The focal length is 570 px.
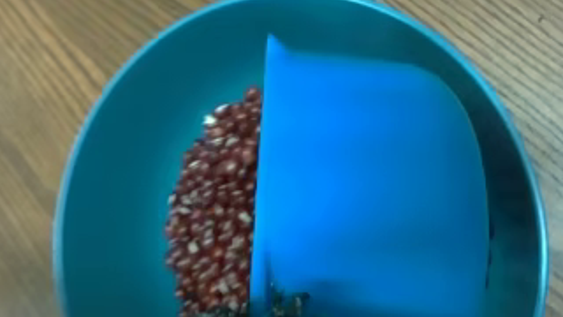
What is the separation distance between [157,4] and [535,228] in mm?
248

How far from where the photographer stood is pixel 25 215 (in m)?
0.344

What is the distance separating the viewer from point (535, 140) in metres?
0.261

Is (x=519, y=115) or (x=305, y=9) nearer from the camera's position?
(x=305, y=9)

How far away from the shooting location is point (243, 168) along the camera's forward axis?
24.2cm

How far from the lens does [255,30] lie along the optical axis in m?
0.215

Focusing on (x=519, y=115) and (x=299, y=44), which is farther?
(x=519, y=115)

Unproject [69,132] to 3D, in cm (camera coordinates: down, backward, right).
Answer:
(-1.6, -34.1, -12.8)

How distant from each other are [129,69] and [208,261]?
0.286 ft

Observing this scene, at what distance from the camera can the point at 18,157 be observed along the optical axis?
35.0 cm

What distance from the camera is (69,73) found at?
0.345 metres

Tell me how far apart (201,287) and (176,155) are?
0.190 ft

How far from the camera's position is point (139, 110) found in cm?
22.6

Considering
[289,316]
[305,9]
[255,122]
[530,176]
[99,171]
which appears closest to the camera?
[289,316]

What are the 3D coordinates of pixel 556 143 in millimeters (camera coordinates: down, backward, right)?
(-7, -258, 123)

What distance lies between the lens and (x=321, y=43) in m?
0.220

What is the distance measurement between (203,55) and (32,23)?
0.635 feet

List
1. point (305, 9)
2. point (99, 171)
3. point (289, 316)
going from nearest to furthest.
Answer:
1. point (289, 316)
2. point (305, 9)
3. point (99, 171)

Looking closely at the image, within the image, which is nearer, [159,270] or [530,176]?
[530,176]

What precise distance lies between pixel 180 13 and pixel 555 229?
22.4cm

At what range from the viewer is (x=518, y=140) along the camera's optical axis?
0.539 ft

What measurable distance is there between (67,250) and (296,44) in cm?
11.8

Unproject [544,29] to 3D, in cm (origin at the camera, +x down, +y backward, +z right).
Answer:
(-6.0, -26.4, 12.2)
